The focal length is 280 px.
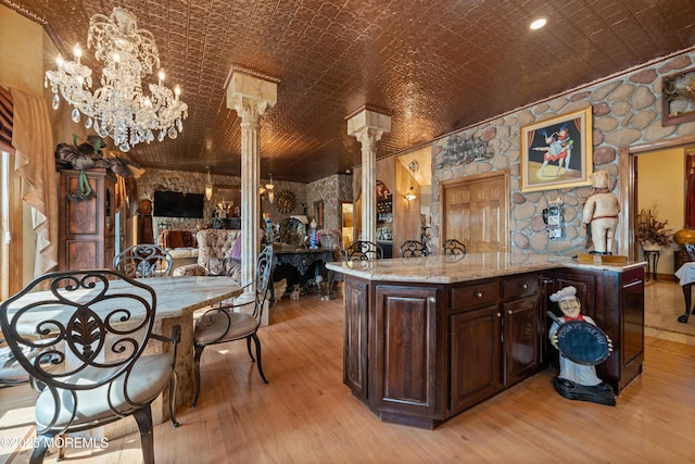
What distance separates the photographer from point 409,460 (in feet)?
4.63

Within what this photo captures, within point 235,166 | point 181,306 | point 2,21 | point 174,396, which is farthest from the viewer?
point 235,166

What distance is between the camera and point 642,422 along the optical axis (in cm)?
168

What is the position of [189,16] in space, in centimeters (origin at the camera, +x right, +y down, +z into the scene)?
(-131, -178, 229)

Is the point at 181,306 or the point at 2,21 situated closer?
the point at 181,306

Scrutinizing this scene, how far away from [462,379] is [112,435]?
2041mm

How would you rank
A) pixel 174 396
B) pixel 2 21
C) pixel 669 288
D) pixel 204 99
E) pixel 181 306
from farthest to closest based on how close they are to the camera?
pixel 669 288 → pixel 204 99 → pixel 2 21 → pixel 174 396 → pixel 181 306

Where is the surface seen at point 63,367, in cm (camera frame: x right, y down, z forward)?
(-214, 102, 208)

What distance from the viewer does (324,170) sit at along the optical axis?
8461 mm

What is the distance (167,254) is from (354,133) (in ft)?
10.3

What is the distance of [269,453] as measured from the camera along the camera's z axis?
1459 mm

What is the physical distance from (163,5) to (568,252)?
5105 mm

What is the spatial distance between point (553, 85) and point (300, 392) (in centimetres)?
445

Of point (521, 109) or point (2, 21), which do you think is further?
point (521, 109)

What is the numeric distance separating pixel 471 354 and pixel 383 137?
4.70 metres

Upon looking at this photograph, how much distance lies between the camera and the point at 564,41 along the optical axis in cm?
265

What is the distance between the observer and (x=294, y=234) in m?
7.38

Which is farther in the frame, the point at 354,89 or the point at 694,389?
the point at 354,89

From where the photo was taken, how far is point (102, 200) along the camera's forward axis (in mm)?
3010

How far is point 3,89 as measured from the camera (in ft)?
7.13

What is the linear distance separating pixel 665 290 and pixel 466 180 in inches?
154

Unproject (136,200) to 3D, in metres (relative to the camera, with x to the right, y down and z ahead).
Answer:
(-4.91, -0.73, 6.44)

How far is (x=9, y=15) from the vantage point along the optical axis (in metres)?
2.28
